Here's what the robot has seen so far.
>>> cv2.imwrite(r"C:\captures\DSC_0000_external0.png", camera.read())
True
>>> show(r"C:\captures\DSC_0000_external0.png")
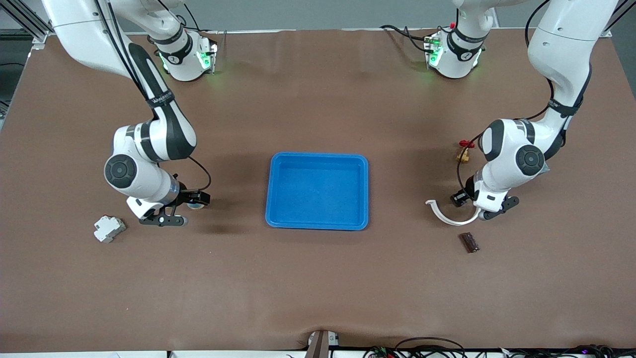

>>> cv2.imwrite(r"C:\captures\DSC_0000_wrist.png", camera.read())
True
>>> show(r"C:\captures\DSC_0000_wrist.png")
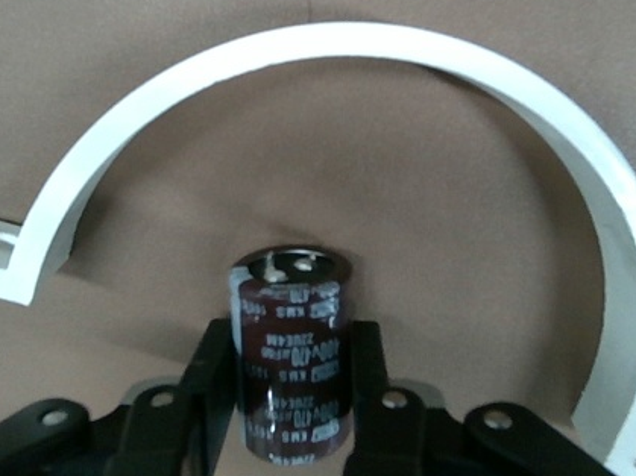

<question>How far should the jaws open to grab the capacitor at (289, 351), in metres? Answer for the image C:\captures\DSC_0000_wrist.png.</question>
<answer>I'd estimate 0.027 metres.</answer>
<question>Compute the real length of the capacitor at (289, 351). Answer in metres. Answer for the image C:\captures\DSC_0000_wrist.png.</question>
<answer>0.052 metres or so.</answer>
